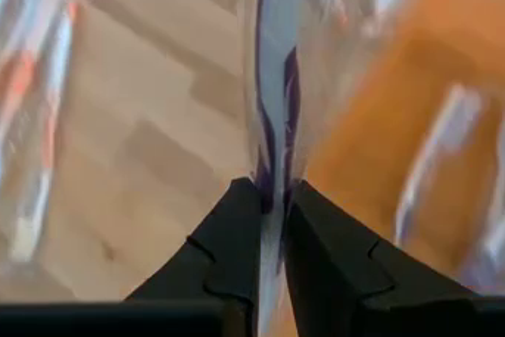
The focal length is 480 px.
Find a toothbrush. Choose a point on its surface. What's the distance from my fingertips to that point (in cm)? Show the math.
Where the fingertips would meet: at (281, 204), depth ≈ 10.9 cm
Toothbrush: at (28, 224), depth ≈ 33.9 cm
Ahead = object depth − fingertip depth = 33.9 − 10.9 = 23.0 cm
Right of the fingertips ≈ -15.6 cm
Down from the fingertips ≈ 5.3 cm
Distance = √(ahead² + right² + down²) = √(23.0² + (-15.6)² + 5.3²) = 28.3 cm
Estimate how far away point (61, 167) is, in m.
0.33
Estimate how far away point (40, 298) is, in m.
0.34
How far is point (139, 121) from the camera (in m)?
0.31
